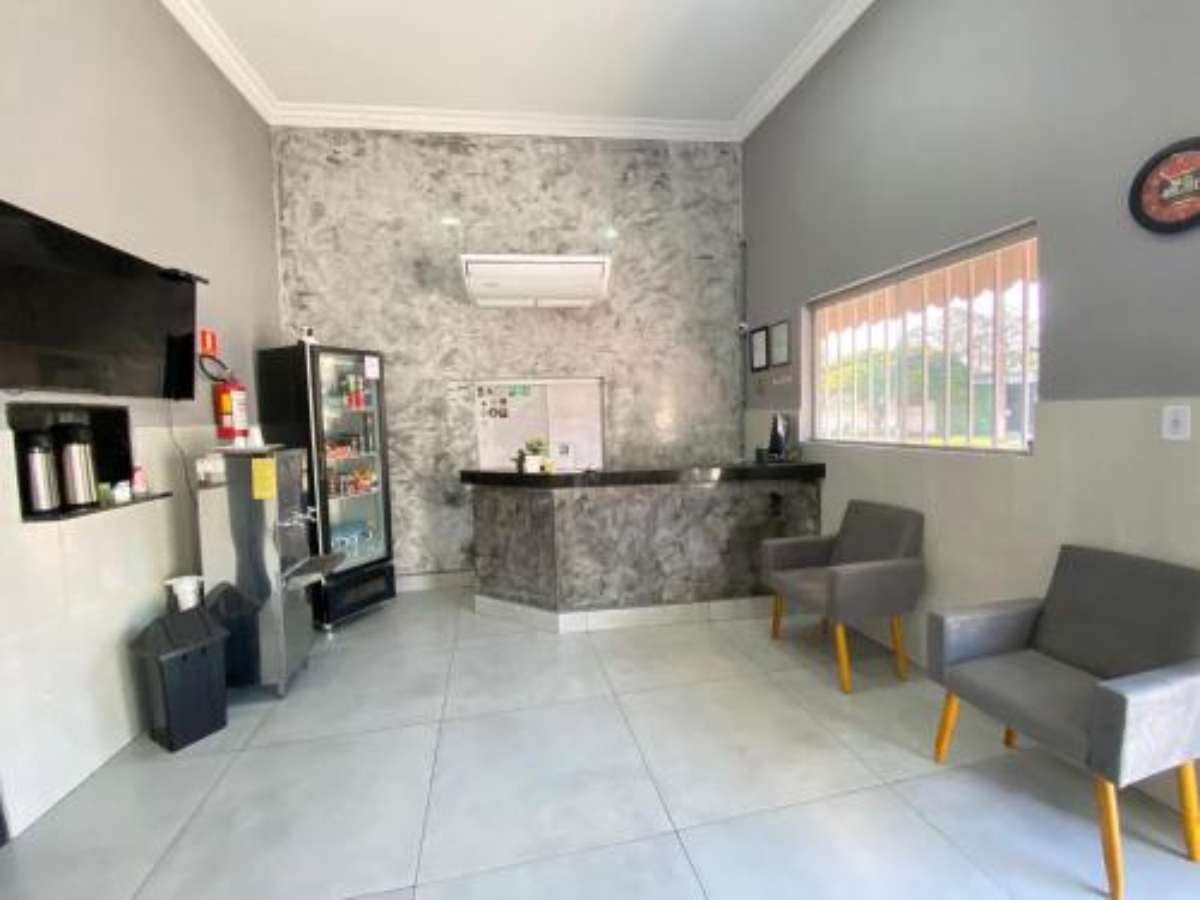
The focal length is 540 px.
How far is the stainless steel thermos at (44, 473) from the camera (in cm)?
194.8
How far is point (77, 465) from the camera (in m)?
2.090
